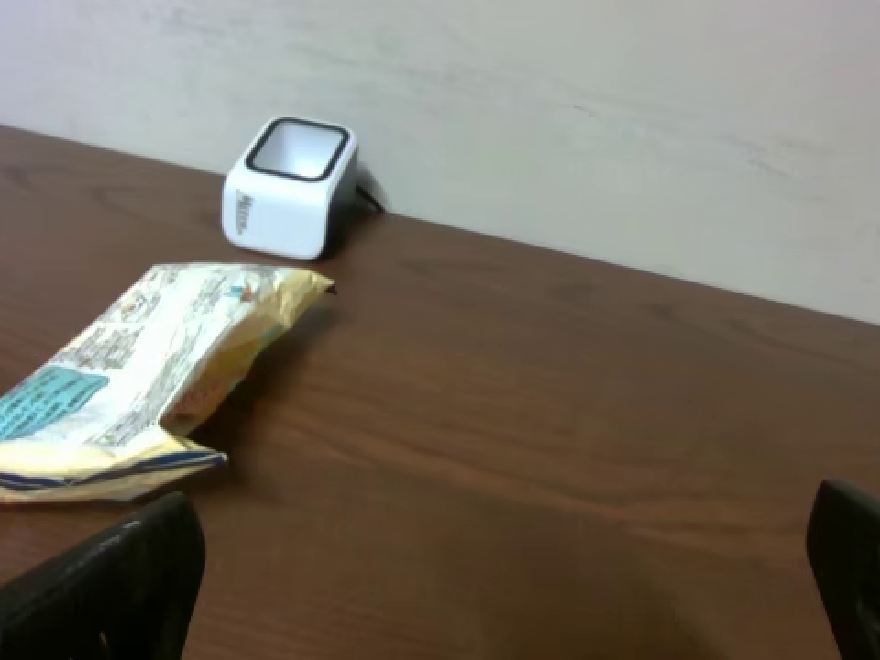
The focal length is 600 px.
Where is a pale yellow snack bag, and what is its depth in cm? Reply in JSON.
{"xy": [79, 439], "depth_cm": 24.8}
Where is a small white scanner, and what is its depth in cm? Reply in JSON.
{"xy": [290, 182], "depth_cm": 48.3}
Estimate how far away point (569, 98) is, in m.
0.550
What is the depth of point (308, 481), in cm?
30.8
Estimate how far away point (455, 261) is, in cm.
56.1
